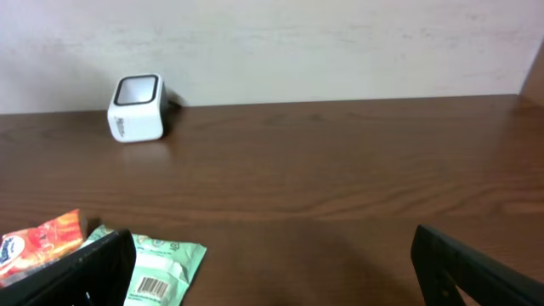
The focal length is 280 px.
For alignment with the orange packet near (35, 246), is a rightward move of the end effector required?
No
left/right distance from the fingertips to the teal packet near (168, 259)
Left: 0.094 meters
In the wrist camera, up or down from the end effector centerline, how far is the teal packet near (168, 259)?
Down: 0.125 meters
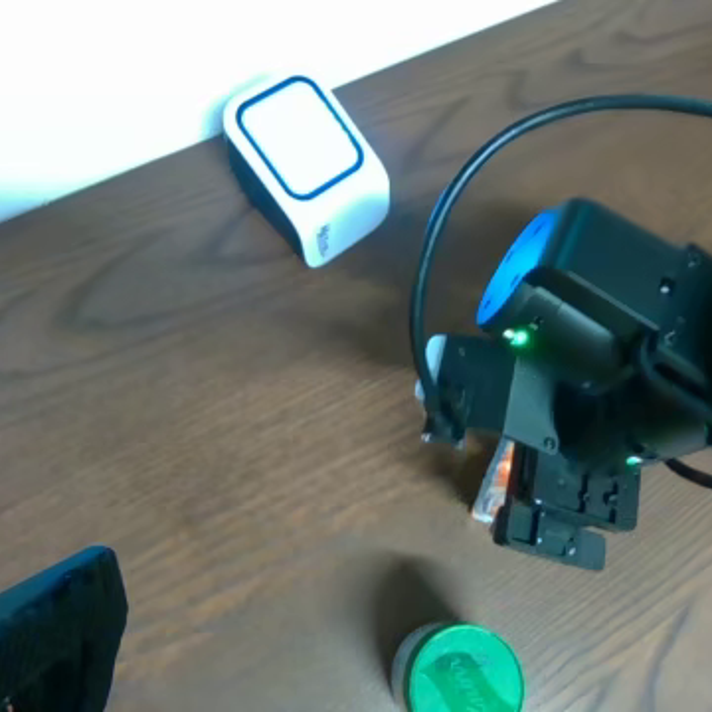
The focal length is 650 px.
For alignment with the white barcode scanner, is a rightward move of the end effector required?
No
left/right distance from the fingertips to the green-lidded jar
Right: 0.018 meters
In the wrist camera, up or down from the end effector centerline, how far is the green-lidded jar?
Down: 0.240 meters
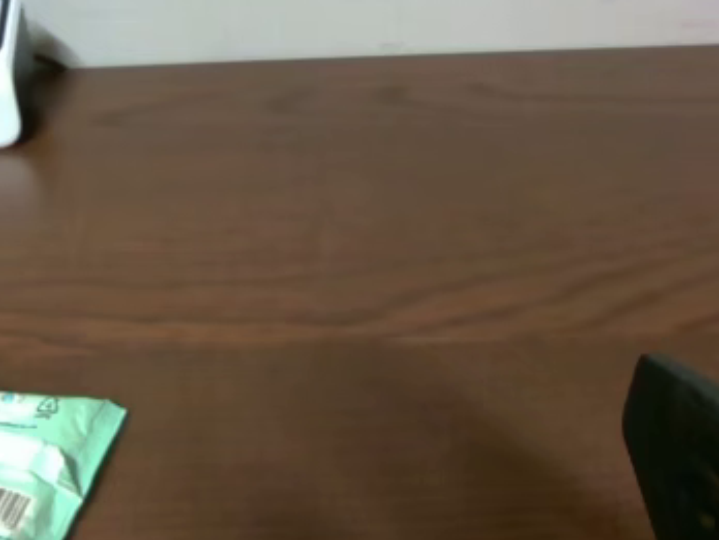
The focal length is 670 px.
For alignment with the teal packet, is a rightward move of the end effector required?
No
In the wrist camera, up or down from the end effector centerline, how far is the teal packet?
Down: 0.125 meters
